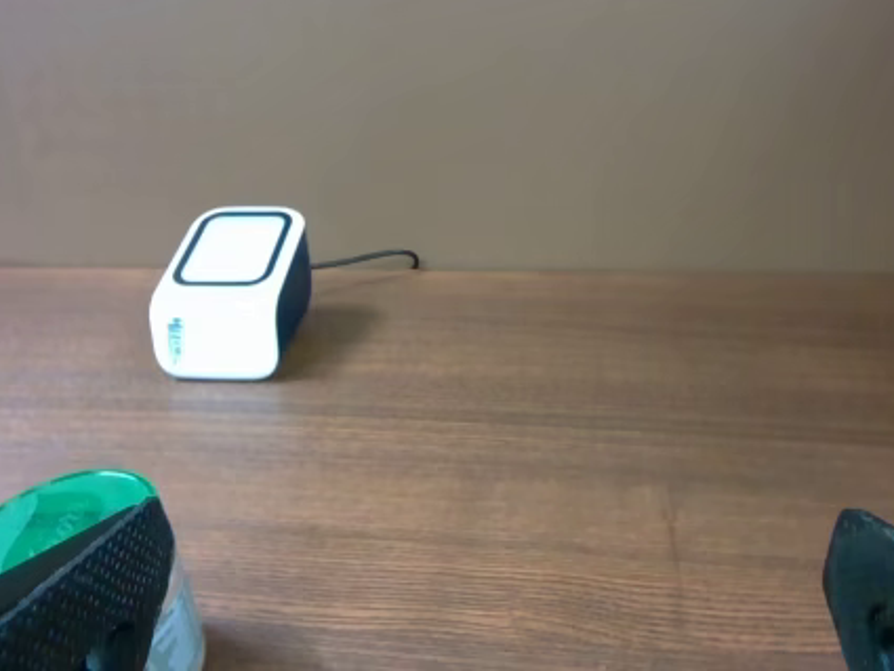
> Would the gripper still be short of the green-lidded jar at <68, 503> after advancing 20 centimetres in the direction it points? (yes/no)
No
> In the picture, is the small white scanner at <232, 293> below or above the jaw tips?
Above
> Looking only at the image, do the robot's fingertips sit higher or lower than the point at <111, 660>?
Higher
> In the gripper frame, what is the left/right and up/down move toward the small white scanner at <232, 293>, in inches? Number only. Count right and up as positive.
[-7.3, -4.9]
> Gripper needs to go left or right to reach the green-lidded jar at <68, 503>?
left
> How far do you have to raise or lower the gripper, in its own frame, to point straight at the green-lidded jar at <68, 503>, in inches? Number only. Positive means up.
-4.1
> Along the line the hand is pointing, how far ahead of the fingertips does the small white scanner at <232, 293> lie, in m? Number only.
0.349
